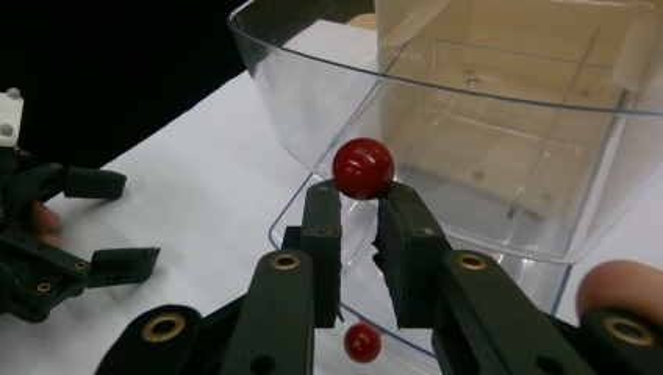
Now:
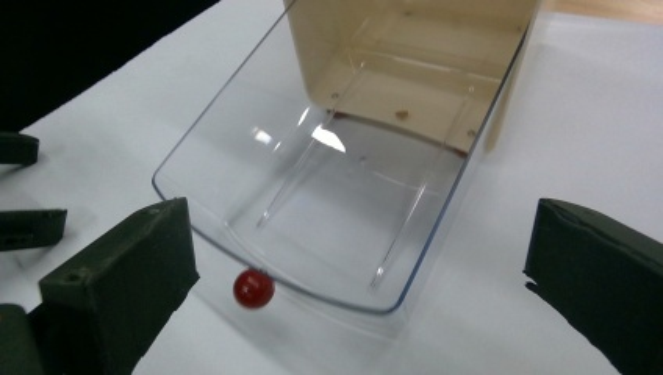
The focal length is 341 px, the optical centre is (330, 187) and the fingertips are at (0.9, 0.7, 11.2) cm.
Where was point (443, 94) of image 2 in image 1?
[515, 157]
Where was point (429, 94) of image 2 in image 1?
[501, 156]
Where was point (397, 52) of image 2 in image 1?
[467, 113]
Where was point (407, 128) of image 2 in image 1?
[482, 188]
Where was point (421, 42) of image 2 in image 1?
[487, 104]
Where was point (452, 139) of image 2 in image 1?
[527, 202]
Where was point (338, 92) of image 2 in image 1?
[411, 148]
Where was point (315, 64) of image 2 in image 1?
[392, 121]
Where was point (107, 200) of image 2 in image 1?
[191, 239]
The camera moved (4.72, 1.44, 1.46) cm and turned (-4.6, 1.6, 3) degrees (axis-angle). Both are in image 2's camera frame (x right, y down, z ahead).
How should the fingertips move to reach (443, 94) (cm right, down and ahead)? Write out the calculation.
Match in image 1: (515, 157)
Lens distortion: small
Without the rotation = (515, 157) rotated by (4.6, -1.6, -3) degrees = (502, 120)
Shift in x = 502 - 443 = 59 px
Pixels from centre = 502 - 330 = 172 px
Depth = (focal length × move right - pixels from centre × move ahead) / shift = (341 × 4.72 - 172 × 1.46) / 59 = (1609.52 - 251.12) / 59 = 1358.4 / 59 = 23.0 cm
Right of the camera = (x - centre x) × depth / focal length = (443 - 330) × 23.0 / 341 = 7.6 cm
Down from the camera = (y - centre y) × depth / focal length = (94 - 187) × 23.0 / 341 = -6.3 cm
From the fingertips = (right, down, depth) - fingertips = (7.6, -6.3, 23.0) - (0.9, 0.7, 11.2) = (6.7, -7.0, 11.8) cm
Is that point where the fingertips would close? no
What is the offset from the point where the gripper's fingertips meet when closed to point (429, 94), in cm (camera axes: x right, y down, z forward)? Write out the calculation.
Match in image 1: (501, 156)
Lens distortion: small
Without the rotation = (501, 156) rotated by (4.6, -1.6, -3) degrees = (489, 120)
Shift in x = 489 - 429 = 60 px
Pixels from centre = 489 - 330 = 159 px
Depth = (focal length × move right - pixels from centre × move ahead) / shift = (341 × 4.72 - 159 × 1.46) / 60 = (1609.52 - 232.14) / 60 = 1377.38 / 60 = 23.0 cm
Right of the camera = (x - centre x) × depth / focal length = (429 - 330) × 23.0 / 341 = 6.7 cm
Down from the camera = (y - centre y) × depth / focal length = (94 - 187) × 23.0 / 341 = -6.3 cm
From the fingertips = (right, down, depth) - fingertips = (6.7, -6.3, 23.0) - (0.9, 0.7, 11.2) = (5.8, -7.0, 11.8) cm
Is that point where the fingertips would close? no
